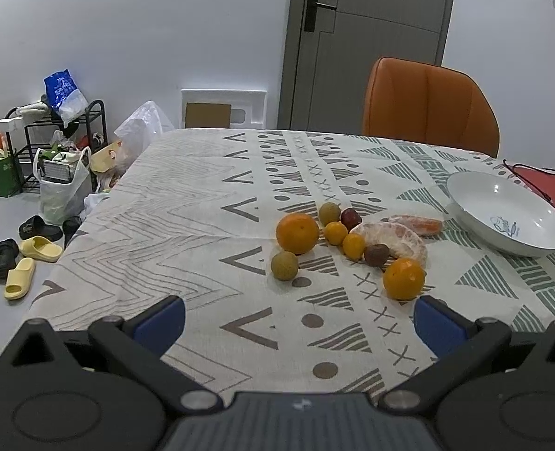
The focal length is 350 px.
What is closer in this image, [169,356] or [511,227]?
[169,356]

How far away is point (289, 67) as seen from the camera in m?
1.676

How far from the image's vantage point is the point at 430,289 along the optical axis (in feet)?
1.030

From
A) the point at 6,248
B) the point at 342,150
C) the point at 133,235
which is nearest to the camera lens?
the point at 133,235

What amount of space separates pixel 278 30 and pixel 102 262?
1.631 meters

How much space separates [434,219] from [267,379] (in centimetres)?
28.7

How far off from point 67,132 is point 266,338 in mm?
1881

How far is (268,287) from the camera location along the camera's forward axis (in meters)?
0.306

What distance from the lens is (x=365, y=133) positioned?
32.14 inches

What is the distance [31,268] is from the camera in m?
1.230

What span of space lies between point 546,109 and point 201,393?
139.4 centimetres

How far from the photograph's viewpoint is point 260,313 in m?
0.279

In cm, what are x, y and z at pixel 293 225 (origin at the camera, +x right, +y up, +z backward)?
(1.5, 0.0, -33.6)

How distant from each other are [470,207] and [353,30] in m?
1.498

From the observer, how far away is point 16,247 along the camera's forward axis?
1306mm

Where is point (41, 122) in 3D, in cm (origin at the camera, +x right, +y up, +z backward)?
(-134.6, 56.4, -156.9)

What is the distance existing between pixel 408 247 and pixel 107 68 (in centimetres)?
187.0

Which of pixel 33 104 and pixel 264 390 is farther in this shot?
pixel 33 104

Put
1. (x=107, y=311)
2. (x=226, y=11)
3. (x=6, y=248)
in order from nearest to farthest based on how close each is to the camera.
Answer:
(x=107, y=311), (x=6, y=248), (x=226, y=11)

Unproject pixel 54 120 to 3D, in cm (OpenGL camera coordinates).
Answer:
(-124.0, 56.4, -156.0)

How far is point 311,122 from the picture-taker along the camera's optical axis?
1.841 m

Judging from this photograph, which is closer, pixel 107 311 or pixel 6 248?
pixel 107 311

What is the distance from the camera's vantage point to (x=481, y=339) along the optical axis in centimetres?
7.6
